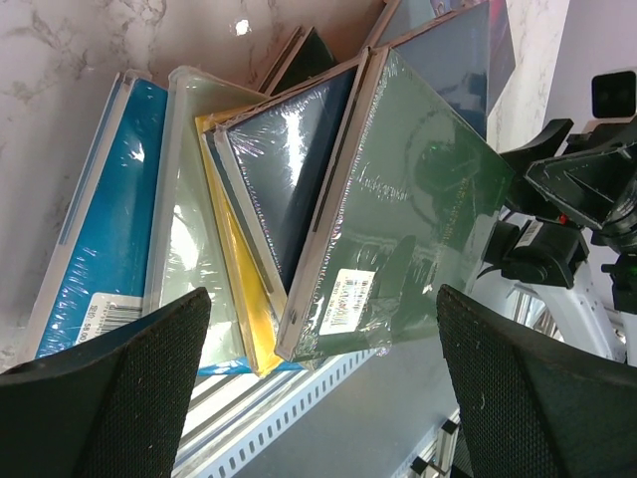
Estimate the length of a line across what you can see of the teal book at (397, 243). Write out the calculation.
Physical size ≈ 14.7 cm
Edge pixels: (365, 349), (442, 99)
Size in the image = √((442 - 365)² + (349 - 99)²) = 262 px
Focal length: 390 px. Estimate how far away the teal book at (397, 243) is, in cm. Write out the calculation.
Distance from the camera = focal length · physical size / size in the image = 390 · 14.7 / 262 = 21.9 cm
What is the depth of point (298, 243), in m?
0.186
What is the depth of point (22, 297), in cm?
19.9
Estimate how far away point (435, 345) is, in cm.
63.6
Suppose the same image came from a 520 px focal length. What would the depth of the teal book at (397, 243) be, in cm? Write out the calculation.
Distance from the camera = focal length · physical size / size in the image = 520 · 14.7 / 262 = 29.2 cm
